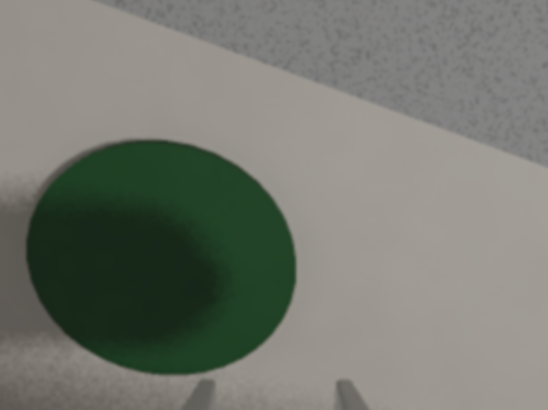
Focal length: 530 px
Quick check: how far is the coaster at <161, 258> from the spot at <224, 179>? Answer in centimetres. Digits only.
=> 4.0
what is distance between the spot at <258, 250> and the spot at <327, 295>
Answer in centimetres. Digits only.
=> 3.5
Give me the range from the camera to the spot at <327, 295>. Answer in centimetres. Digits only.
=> 20.7
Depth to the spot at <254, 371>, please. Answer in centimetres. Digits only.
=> 22.3
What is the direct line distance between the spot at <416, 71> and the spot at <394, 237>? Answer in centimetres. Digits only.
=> 6.1
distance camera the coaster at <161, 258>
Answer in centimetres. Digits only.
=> 19.6
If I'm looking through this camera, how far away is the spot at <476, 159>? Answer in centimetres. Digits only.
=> 18.4
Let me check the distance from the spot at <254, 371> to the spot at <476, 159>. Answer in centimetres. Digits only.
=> 12.4
